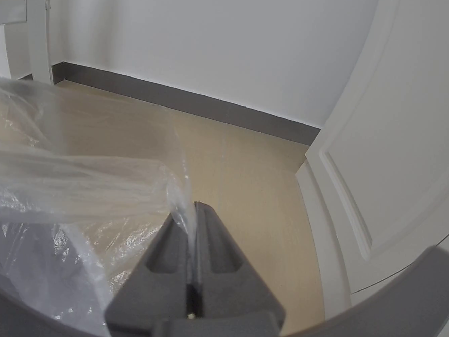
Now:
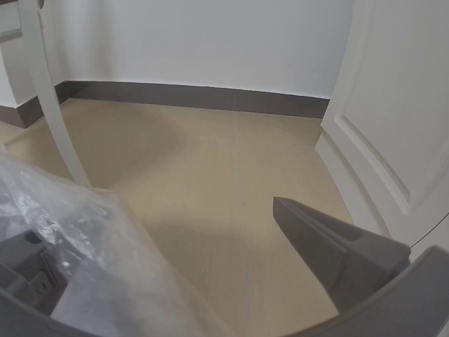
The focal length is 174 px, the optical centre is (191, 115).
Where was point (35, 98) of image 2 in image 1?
[30, 76]
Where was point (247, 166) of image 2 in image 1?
[228, 182]
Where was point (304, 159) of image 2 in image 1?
[282, 183]
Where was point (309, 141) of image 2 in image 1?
[291, 166]
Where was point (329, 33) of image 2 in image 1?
[332, 66]
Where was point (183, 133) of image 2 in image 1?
[172, 137]
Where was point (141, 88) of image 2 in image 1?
[138, 84]
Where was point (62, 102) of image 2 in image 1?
[56, 82]
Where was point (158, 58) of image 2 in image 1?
[160, 58]
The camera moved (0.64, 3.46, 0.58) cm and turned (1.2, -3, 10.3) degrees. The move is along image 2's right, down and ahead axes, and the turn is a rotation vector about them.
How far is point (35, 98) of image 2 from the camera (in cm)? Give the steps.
Match in image 1: (30, 76)
Lens distortion: too large to triangulate
Depth ≈ 57.2 cm
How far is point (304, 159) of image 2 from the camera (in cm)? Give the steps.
Match in image 1: (282, 183)
Lens distortion: too large to triangulate
Depth ≈ 45.1 cm
